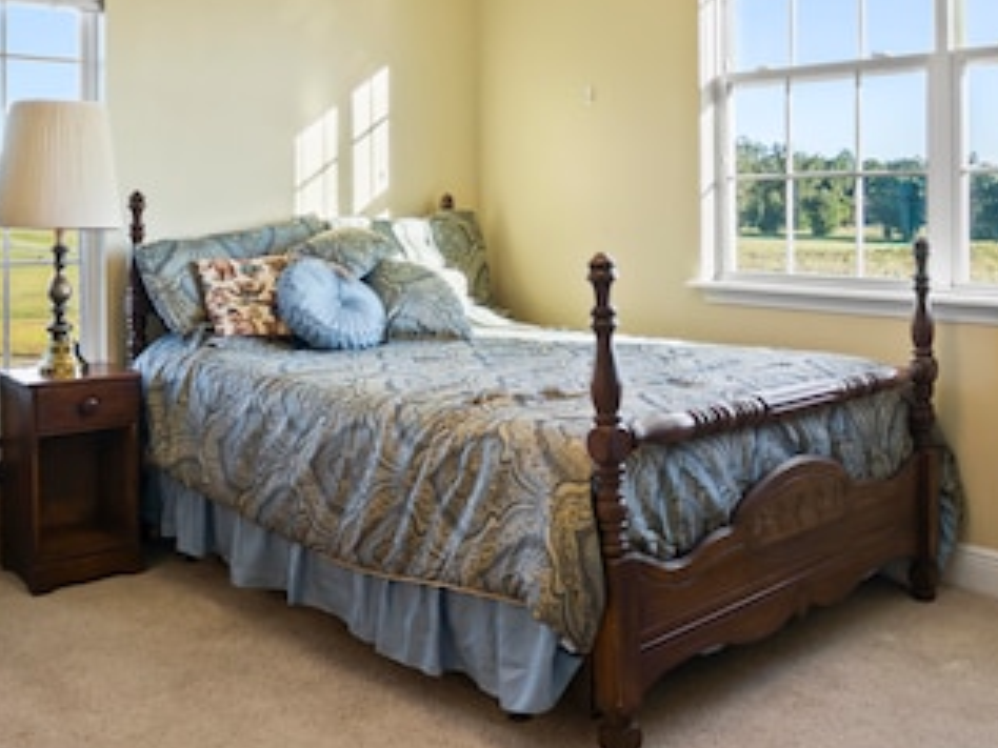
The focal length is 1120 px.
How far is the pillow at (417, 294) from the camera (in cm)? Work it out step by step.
Opposite edges: (364, 278), (470, 336)
True size: about 44.0 cm
Size in pixels = sqrt((470 - 364)^2 + (336 - 278)^2) = 121 px
Distance from the camera = focal length * true size / size in pixels = 1120 * 44.0 / 121 = 407.3 cm
